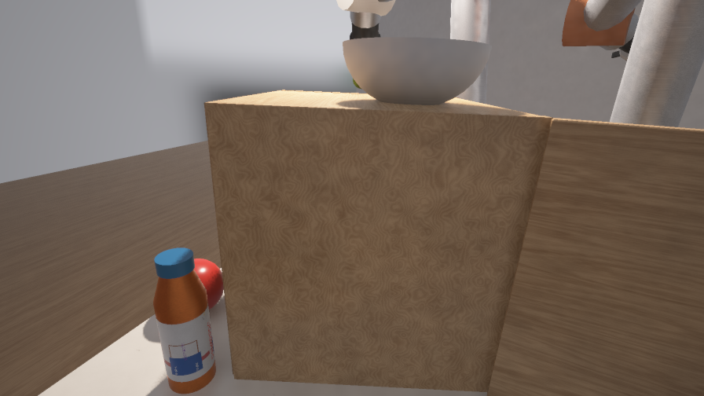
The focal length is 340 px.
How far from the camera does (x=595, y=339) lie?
26.3 centimetres

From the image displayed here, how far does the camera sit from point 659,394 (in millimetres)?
255

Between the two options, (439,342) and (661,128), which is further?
(439,342)

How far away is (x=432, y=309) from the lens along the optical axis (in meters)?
0.30

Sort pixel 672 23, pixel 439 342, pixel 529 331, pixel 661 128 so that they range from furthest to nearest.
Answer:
pixel 672 23, pixel 439 342, pixel 529 331, pixel 661 128

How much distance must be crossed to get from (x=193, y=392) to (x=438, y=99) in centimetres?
35.6

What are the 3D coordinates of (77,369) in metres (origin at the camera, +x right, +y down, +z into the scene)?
(-0.275, 0.172, 0.336)

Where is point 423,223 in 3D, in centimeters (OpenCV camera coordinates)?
(5.8, 2.1, 27.1)

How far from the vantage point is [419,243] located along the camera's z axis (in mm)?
277

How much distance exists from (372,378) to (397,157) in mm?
220

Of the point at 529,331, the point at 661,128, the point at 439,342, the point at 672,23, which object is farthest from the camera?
the point at 672,23

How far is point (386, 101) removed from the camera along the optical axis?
1.054ft

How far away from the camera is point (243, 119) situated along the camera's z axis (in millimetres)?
246

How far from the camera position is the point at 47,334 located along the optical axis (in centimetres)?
159.7

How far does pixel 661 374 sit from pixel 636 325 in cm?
4.2

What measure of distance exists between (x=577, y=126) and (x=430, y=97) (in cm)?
11.7

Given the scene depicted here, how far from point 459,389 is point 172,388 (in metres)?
0.28

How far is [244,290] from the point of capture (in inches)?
11.69

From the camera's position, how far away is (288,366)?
0.33 metres

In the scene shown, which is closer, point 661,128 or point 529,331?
point 661,128

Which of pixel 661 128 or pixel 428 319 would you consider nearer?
pixel 661 128

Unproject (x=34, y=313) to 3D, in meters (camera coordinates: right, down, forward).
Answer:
(-1.634, 0.596, 1.724)

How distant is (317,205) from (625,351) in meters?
0.26
